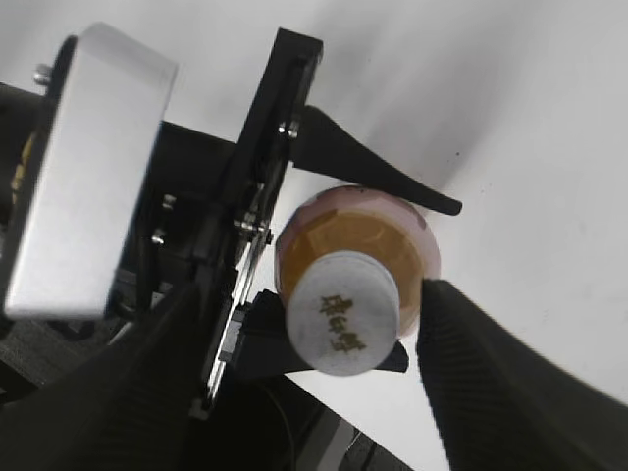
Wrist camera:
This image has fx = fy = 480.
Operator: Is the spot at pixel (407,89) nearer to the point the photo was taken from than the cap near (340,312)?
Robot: nope
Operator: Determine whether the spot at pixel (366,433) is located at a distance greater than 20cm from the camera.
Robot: yep
